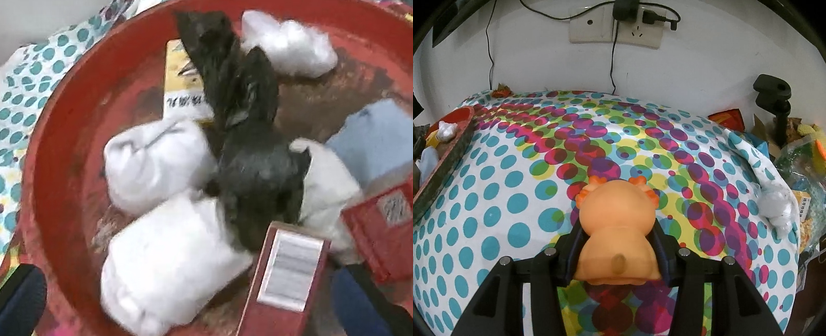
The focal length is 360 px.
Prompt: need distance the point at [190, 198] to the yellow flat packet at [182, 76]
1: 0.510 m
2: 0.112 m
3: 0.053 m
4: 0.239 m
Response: 2

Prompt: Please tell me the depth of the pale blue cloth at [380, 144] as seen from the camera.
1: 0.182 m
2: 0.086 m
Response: 1

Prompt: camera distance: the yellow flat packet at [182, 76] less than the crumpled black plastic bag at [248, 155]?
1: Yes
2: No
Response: 2

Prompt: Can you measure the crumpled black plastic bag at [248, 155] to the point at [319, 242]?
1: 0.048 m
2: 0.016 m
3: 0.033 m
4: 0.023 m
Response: 1

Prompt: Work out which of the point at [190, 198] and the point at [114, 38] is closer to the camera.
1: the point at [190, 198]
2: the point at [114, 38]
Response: 1

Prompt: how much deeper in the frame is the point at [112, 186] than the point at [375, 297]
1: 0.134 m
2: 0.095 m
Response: 2

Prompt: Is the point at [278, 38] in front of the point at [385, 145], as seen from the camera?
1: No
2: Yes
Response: 1

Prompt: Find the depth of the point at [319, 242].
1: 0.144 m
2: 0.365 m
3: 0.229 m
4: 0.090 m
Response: 1

